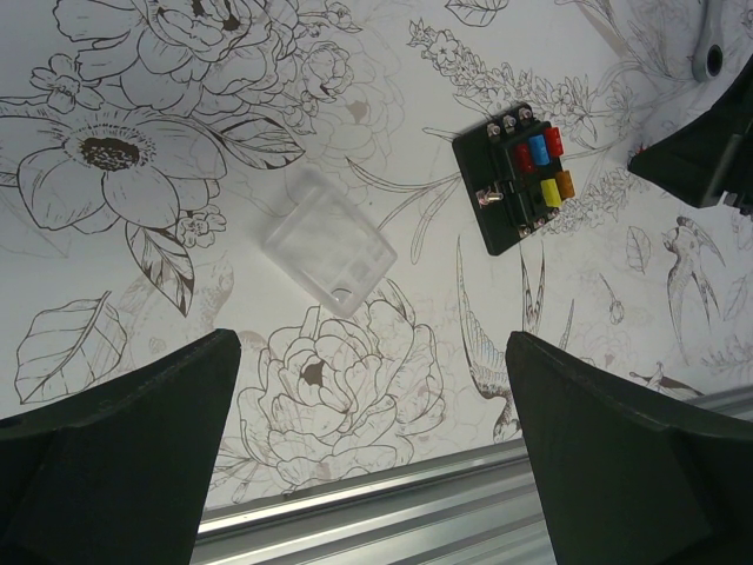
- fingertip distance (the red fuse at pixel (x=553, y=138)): 22.4 cm
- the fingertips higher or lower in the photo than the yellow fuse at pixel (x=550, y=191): lower
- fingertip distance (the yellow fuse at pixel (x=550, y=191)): 21.4 cm
